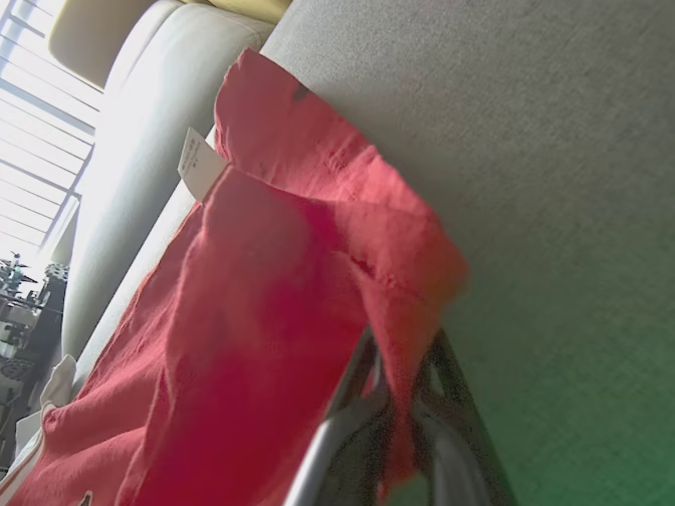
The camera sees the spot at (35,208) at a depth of 361.0 centimetres.
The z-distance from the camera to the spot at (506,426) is 11.1 centimetres.
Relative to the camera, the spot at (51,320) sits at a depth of 273.6 centimetres.
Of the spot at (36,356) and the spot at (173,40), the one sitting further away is the spot at (36,356).
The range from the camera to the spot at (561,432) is 10.2 centimetres.
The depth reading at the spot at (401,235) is 11.2 centimetres.
